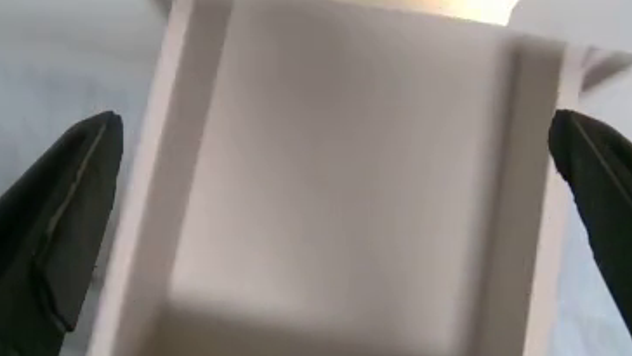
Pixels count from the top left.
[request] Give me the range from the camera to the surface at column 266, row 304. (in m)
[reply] roughly 0.595 meters
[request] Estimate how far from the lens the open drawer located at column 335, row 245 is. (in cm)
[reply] roughly 60.0 centimeters
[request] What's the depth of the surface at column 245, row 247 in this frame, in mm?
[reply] roughly 602 millimeters
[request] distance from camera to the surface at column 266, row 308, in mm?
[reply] roughly 595 millimeters
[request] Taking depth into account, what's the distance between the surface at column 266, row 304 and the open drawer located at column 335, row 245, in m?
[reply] roughly 0.094 meters
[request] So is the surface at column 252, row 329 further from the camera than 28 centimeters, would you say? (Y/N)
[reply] Y
